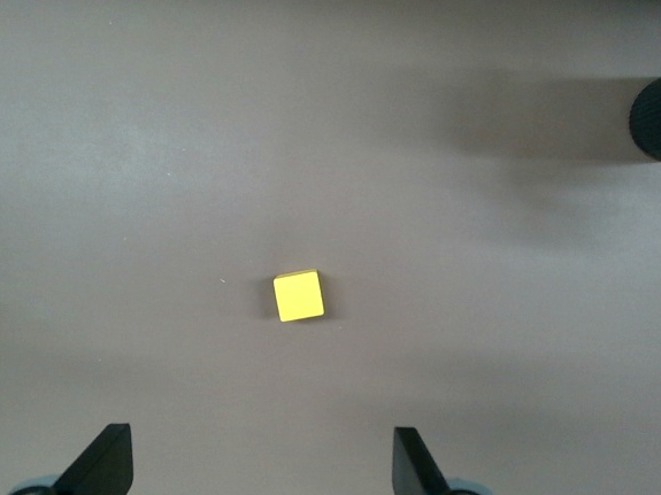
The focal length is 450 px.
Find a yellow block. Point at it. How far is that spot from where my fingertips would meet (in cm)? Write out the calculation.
Where the fingertips would meet: at (266, 438), depth ≈ 16.4 cm
Yellow block: at (299, 300), depth ≈ 49.7 cm
Forward = object depth - fingertip depth = 49.7 - 16.4 = 33.3 cm
Right of the fingertips ≈ 1.5 cm
Down from the fingertips ≈ -3.3 cm
Total distance = √(forward² + right² + down²) = √(33.3² + 1.5² + (-3.3)²) = 33.5 cm
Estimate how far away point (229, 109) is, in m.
0.53
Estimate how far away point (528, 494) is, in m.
0.56
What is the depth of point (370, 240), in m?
0.54
